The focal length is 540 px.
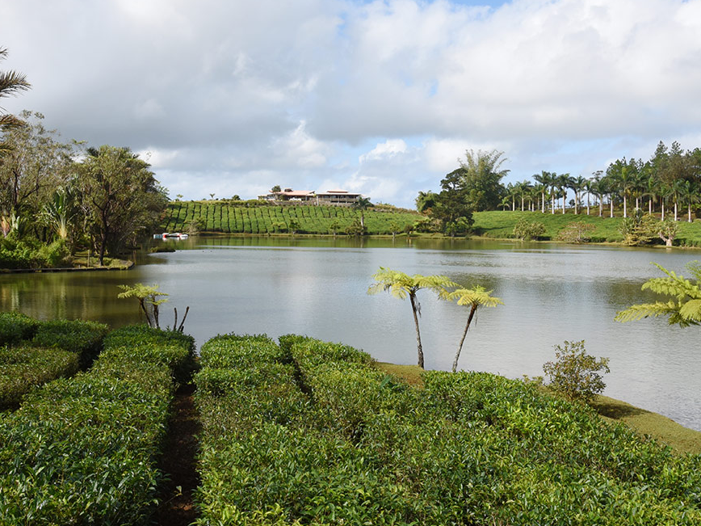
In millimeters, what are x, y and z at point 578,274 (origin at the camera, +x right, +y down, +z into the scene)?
(16603, 787, 41195)

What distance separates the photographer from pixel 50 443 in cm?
514

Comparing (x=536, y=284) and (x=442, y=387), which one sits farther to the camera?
(x=536, y=284)

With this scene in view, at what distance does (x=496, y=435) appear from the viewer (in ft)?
22.9

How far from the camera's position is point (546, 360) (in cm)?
1699

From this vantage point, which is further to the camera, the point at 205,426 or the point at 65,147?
the point at 65,147

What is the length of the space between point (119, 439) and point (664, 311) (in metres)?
9.66

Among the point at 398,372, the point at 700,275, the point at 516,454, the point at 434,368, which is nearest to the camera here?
the point at 516,454

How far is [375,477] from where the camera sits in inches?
203

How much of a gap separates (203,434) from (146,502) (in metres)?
2.33

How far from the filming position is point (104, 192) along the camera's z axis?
1659 inches

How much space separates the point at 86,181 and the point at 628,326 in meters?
40.2

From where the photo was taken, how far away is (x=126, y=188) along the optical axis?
43218mm

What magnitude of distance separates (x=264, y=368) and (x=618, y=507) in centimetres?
653

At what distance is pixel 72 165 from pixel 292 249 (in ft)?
90.3

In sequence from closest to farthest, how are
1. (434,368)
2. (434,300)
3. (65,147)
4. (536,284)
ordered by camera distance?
1. (434,368)
2. (434,300)
3. (536,284)
4. (65,147)

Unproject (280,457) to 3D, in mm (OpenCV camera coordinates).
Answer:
(-696, 1906, 5373)

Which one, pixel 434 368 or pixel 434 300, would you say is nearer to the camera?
pixel 434 368

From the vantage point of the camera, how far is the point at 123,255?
54.3 meters

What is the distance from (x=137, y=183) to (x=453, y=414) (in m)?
43.2

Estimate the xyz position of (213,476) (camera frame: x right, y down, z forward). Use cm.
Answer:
(-127, 196, 502)

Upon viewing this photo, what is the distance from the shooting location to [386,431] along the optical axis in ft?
22.9

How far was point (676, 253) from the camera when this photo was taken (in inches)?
2690
